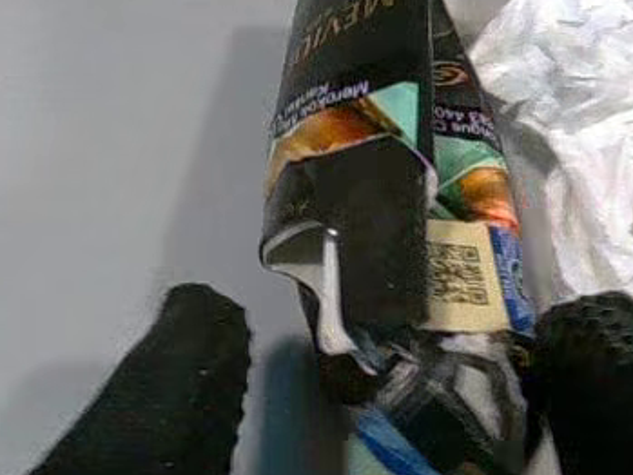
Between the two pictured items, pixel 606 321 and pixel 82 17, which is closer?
pixel 606 321

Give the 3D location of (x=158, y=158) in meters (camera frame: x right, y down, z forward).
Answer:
(-0.030, -0.015, 0.142)

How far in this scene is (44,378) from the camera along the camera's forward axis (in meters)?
0.122

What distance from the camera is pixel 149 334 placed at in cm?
8.6

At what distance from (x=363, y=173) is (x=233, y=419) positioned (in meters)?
0.037

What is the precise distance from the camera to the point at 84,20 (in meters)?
0.158

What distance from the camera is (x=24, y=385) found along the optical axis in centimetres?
12.1

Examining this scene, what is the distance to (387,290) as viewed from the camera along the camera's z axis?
0.297 feet

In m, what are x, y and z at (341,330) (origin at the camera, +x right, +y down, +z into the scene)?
(0.003, 0.012, 0.093)

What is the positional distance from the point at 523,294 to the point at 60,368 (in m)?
0.076

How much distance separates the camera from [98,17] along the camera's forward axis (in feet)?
0.519

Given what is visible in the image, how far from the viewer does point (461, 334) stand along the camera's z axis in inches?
3.67

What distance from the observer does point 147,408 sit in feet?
0.236

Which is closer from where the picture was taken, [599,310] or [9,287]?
[599,310]

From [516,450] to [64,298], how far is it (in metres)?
0.081

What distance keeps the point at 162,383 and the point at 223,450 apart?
0.038 ft

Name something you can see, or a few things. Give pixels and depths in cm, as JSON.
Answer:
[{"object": "crushed black carton", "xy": [365, 138], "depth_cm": 10.3}, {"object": "white tissue", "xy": [621, 66], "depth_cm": 13.2}]
